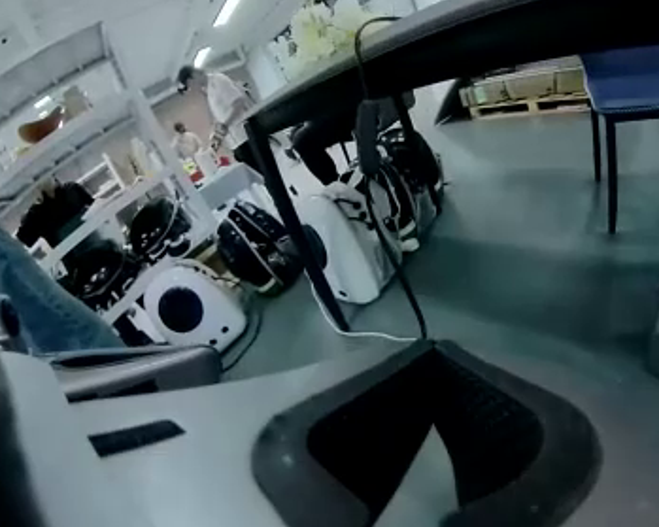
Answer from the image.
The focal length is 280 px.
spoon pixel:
not in view
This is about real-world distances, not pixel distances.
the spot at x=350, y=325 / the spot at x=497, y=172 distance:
1.046 m
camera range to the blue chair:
0.397 m
